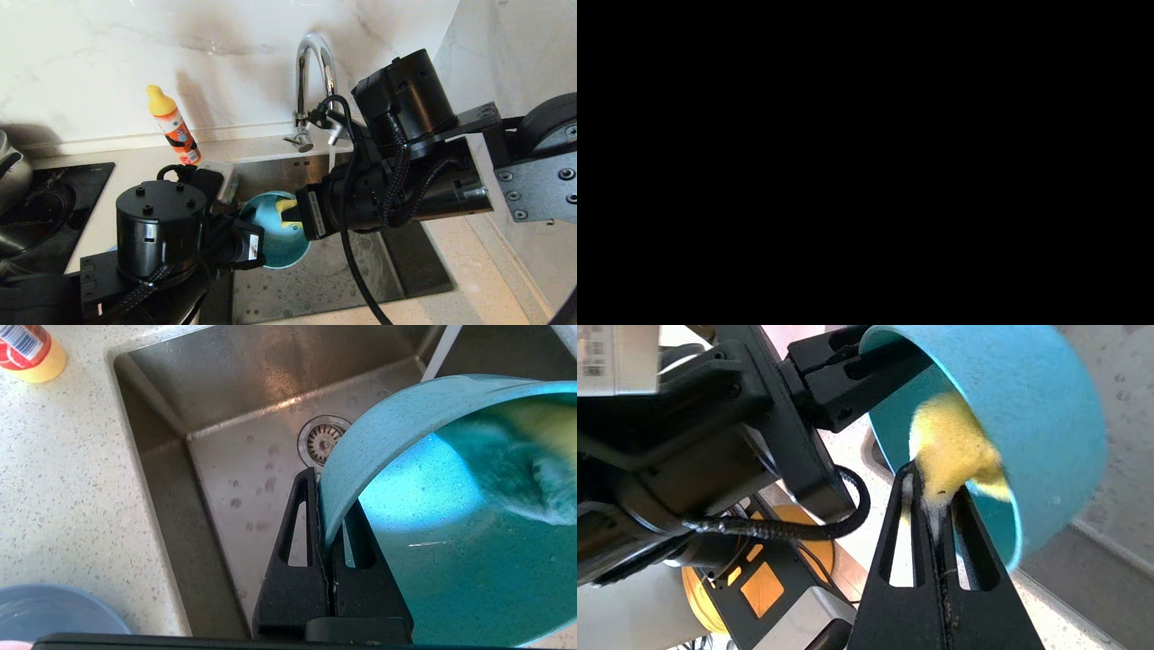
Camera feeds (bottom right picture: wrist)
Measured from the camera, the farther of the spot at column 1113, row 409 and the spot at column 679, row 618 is the spot at column 679, row 618.
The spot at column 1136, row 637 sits twenty-nine centimetres from the camera.
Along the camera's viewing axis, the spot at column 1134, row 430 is forty-one centimetres out.
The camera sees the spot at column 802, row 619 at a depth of forty-seven centimetres.
